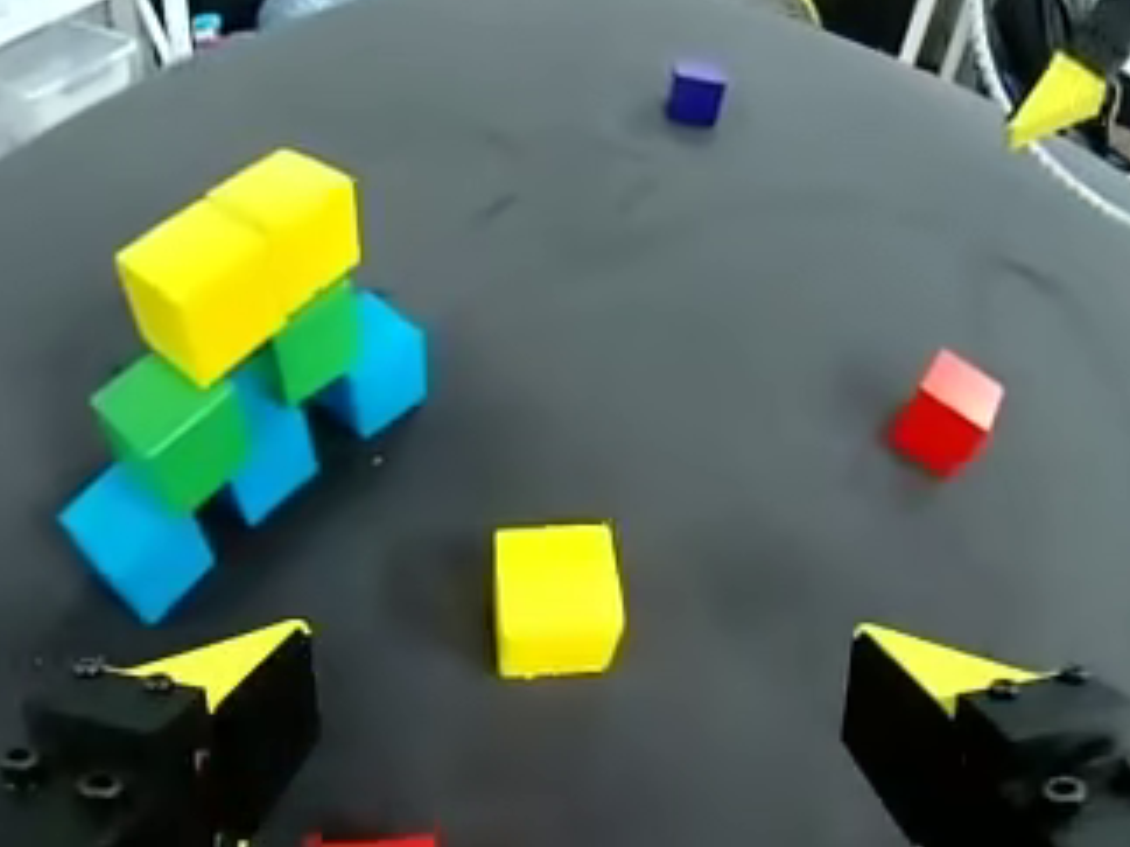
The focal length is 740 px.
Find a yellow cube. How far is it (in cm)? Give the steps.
Location: (558, 586)
Edges: (498, 603), (621, 597)
Apparent span = sqrt((621 - 498)**2 + (603 - 597)**2) = 123 px
Actual span ~ 3.0 cm
Distance from the camera = focal length * actual span / apparent span = 740 * 3.0 / 123 = 18.0 cm
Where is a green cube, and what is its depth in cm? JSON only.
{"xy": [176, 428], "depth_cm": 16.1}
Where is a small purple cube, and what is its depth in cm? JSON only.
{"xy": [697, 85], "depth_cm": 41.6}
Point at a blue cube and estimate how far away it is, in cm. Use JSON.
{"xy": [145, 551], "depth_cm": 16.6}
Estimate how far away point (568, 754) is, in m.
0.174
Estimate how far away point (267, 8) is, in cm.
158.1
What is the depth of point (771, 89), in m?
0.492
